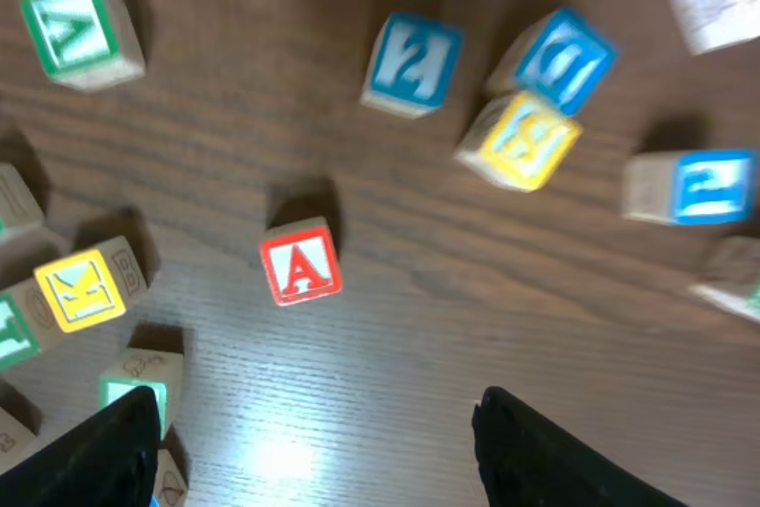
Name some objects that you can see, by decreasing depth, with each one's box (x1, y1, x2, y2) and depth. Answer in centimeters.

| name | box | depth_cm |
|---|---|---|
| green letter block | [99, 348, 184, 438] | 21.1 |
| yellow letter block | [34, 237, 148, 332] | 19.1 |
| red letter block | [260, 218, 342, 306] | 19.0 |
| blue letter block | [671, 151, 756, 225] | 18.8 |
| yellow letter block | [456, 92, 581, 192] | 18.2 |
| blue letter block | [488, 8, 616, 117] | 17.6 |
| blue letter block | [362, 13, 463, 117] | 17.5 |
| green letter block | [21, 0, 145, 92] | 17.1 |

